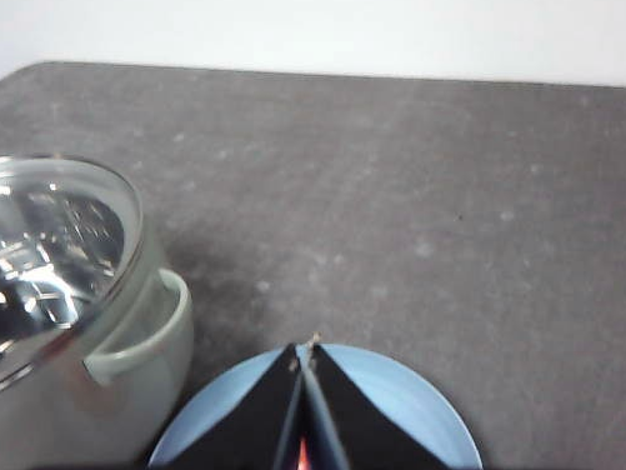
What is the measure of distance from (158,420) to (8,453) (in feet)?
0.31

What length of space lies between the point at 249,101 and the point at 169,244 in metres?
0.30

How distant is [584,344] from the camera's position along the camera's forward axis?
405 millimetres

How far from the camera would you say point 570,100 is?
66.7 cm

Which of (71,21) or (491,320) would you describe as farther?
(71,21)

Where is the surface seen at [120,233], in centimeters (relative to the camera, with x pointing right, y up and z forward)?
(-12.9, 0.1, 37.7)

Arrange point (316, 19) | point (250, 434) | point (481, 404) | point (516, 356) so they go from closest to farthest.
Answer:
point (250, 434) < point (481, 404) < point (516, 356) < point (316, 19)

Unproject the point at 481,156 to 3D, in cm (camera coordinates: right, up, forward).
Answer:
(17.8, 8.2, 60.0)

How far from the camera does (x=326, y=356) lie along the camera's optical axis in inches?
4.90

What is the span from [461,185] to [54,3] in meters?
0.74

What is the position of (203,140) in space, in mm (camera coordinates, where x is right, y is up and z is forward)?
(-137, 118, 702)

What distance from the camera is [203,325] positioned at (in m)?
0.46

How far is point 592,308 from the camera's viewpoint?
429 mm

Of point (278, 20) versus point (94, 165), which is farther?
point (278, 20)

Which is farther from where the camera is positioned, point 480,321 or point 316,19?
point 316,19

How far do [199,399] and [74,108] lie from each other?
60.2cm

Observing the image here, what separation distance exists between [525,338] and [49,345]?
0.32 meters

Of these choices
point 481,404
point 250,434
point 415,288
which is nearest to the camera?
point 250,434

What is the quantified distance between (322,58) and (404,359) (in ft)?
1.72

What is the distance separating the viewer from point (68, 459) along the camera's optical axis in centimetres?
30.4

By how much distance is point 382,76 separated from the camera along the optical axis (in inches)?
30.79

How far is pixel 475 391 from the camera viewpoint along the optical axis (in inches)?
15.21

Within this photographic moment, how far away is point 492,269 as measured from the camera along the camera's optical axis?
0.47 meters
